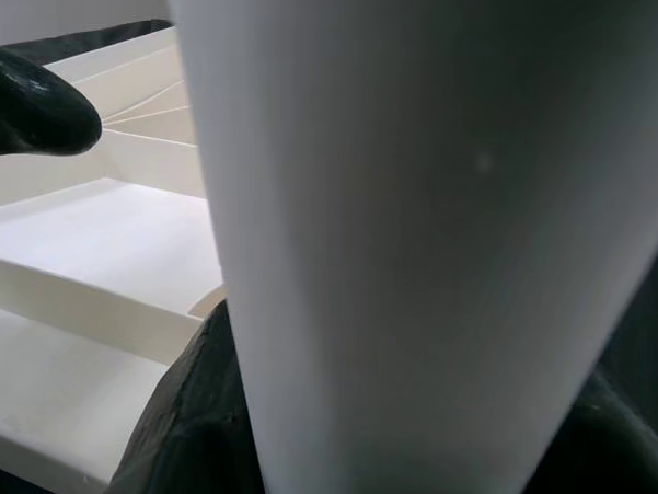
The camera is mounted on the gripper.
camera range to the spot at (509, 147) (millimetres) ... 43
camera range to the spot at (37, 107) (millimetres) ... 108
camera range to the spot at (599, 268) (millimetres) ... 53
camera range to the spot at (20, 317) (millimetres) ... 224
